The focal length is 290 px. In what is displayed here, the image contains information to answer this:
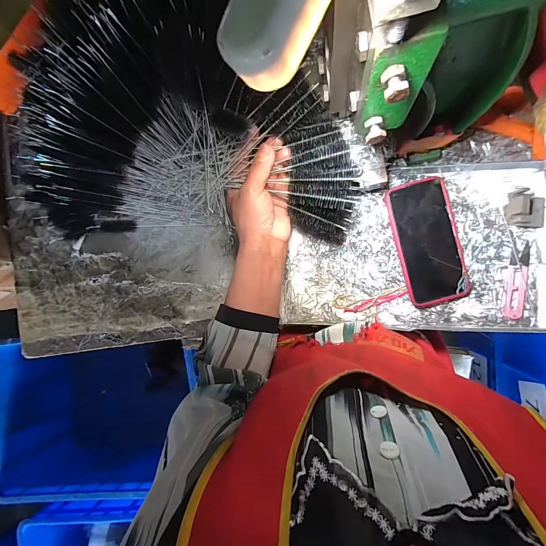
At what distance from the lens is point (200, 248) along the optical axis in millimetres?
457

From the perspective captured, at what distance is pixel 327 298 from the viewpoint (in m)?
0.419

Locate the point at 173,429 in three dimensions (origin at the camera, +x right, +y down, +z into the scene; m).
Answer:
(-0.111, 0.174, 0.320)

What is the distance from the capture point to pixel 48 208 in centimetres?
44.9

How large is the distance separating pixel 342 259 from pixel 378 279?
0.188 feet

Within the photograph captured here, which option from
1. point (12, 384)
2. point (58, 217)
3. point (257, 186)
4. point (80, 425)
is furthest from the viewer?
point (80, 425)

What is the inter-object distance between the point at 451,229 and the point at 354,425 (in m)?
0.288

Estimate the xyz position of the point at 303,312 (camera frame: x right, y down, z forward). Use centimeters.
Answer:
(4.5, 5.9, 42.4)

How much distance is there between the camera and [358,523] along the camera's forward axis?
0.159m

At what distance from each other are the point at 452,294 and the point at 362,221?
0.154m

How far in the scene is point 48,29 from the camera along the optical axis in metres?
0.336

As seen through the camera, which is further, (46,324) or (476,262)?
(46,324)

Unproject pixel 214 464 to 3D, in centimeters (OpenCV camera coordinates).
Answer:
(-4.4, 14.5, 21.9)

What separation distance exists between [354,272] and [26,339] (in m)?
0.565

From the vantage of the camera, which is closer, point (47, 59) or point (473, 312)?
point (47, 59)

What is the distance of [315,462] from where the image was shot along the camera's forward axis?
182mm

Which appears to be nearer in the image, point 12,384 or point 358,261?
point 358,261

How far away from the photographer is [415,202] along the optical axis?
0.378 meters

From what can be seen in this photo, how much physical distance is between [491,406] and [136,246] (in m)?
0.490

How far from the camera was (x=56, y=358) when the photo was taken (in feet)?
2.949

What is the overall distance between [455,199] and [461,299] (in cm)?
13.6

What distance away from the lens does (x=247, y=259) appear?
0.314m

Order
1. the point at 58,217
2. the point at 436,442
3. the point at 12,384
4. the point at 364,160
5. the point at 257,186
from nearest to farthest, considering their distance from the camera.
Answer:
1. the point at 436,442
2. the point at 257,186
3. the point at 364,160
4. the point at 58,217
5. the point at 12,384
